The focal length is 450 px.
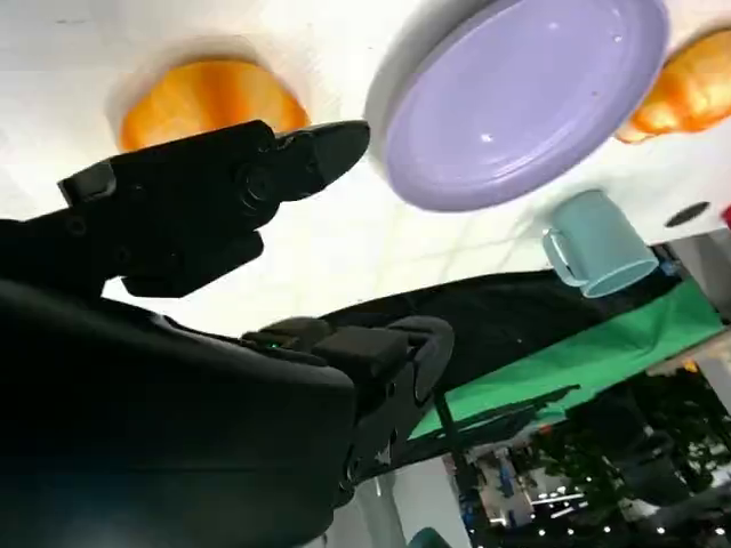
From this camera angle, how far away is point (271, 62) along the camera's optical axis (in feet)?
0.781

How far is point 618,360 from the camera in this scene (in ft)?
3.322

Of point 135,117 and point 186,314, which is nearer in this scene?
point 135,117

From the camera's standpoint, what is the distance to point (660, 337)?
3.340ft

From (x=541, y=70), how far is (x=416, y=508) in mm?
1829

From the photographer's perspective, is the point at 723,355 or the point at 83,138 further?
the point at 723,355

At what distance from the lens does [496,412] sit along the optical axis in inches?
42.11

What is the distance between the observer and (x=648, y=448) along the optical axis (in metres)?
1.958

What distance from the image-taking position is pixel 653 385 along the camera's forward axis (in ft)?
12.492

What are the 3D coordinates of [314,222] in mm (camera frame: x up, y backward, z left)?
(48, -382, 43)

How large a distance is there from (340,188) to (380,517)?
70.57 inches

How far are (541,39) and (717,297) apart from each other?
80.22 inches

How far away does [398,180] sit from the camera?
329 millimetres

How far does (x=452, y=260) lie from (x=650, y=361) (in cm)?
88.7

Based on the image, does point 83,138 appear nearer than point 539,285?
Yes

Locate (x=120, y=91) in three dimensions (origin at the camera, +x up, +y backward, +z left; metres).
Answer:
(0.096, -0.227, 0.125)

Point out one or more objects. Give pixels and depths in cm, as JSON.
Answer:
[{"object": "plate", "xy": [525, 96], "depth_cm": 31.5}]

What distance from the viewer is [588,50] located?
0.962ft
